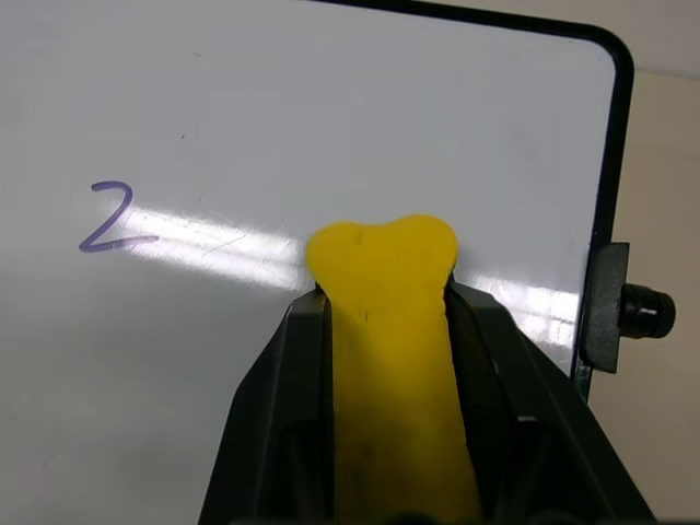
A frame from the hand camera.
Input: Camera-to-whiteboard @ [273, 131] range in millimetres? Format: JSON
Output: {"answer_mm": 121}
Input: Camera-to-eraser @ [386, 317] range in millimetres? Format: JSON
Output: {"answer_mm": 93}
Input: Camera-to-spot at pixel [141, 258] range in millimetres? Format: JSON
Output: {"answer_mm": 117}
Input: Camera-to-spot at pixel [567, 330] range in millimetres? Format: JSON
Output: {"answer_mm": 104}
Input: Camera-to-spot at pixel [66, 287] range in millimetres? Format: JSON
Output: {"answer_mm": 116}
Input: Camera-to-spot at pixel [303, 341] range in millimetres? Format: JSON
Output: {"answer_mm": 75}
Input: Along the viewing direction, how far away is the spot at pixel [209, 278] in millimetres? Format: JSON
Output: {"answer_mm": 114}
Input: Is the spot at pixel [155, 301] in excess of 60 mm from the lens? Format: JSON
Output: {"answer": true}
